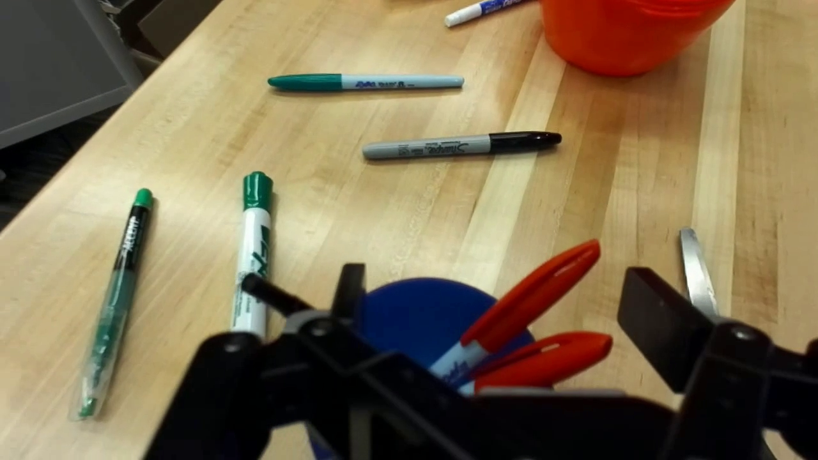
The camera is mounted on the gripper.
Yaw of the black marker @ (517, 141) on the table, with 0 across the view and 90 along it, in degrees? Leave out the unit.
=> 4
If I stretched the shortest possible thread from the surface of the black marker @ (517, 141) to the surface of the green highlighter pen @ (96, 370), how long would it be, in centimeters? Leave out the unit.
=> 13
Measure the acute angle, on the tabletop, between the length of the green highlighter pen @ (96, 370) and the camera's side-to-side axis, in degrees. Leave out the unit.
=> 89
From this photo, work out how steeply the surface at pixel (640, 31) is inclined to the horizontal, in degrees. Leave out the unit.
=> 74
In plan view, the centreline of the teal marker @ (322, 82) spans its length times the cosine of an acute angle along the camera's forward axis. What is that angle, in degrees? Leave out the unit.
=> 82
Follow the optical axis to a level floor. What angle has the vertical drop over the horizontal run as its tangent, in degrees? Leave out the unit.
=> 61
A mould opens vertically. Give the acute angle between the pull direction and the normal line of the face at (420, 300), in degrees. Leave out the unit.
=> 2
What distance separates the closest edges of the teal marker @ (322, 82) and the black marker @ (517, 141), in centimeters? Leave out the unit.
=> 5
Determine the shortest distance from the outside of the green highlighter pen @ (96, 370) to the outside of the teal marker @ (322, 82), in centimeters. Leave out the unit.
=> 11
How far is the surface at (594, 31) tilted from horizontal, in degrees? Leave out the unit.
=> 76
